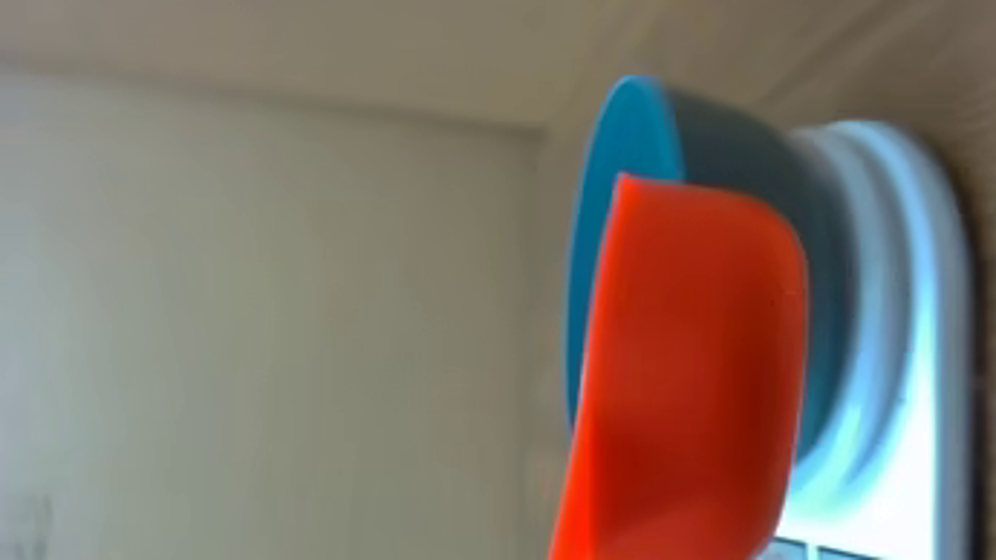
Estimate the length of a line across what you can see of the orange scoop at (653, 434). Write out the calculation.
Real size ≈ 2.9 cm
Edge pixels: (576, 421), (793, 458)
Size in the image = √((793 - 576)² + (458 - 421)²) = 220 px
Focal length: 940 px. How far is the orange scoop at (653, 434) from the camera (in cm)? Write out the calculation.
Distance = focal length × real size / size in the image = 940 × 2.9 / 220 = 12.4 cm
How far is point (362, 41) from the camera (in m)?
0.873
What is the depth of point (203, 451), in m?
1.078
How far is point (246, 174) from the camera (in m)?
1.058
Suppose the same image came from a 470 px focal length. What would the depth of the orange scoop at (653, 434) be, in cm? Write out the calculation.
Distance = focal length × real size / size in the image = 470 × 2.9 / 220 = 6.2 cm
